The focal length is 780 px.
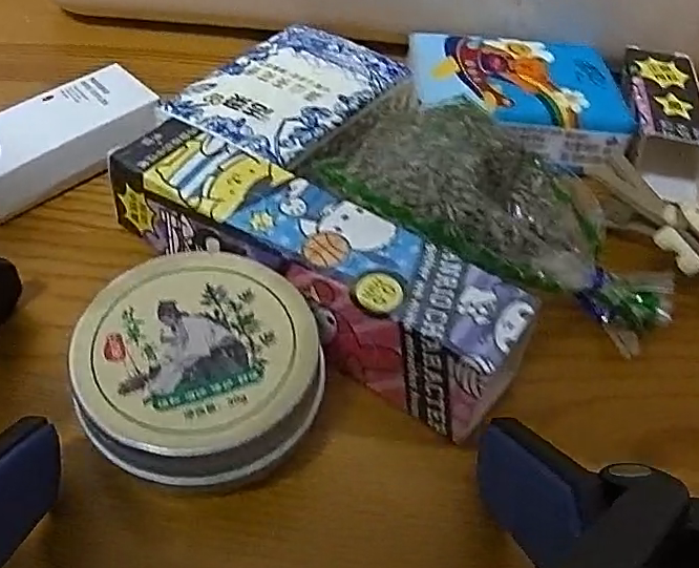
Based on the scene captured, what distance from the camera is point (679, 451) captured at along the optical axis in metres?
0.169

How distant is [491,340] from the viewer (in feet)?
0.525

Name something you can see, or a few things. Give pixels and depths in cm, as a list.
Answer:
- round tin [196, 356]: 15.7 cm

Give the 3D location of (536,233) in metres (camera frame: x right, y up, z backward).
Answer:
(0.045, 0.012, -0.184)

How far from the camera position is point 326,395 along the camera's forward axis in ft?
0.582

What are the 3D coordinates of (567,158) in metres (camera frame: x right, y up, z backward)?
(0.064, 0.036, -0.223)

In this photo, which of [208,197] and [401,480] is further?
[208,197]

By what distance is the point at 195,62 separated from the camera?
269 mm

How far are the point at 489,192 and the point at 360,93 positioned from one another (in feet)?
0.188

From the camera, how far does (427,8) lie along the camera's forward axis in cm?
25.3

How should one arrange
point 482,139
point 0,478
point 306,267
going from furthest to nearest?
1. point 482,139
2. point 306,267
3. point 0,478

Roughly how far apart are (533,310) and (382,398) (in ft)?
0.130

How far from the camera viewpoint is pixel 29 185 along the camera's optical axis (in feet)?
0.690

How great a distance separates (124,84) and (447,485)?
0.505 feet

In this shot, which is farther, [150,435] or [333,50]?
[333,50]

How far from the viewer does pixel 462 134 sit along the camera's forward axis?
0.191 metres

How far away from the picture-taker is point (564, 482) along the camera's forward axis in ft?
0.355

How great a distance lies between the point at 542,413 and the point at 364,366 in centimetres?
4.3
